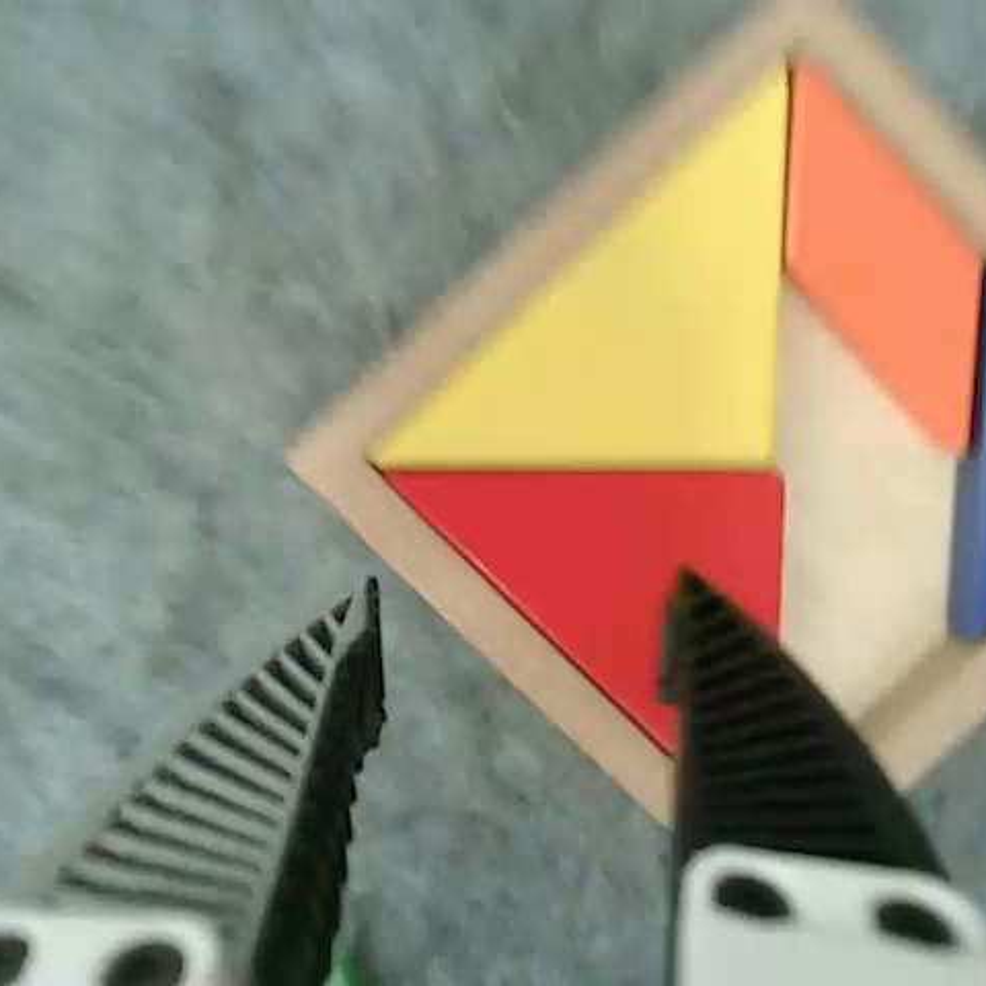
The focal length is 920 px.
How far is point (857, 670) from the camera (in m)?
0.17
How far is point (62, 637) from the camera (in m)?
0.17
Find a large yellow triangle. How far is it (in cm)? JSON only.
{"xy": [637, 360], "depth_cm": 15.3}
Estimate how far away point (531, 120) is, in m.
0.16
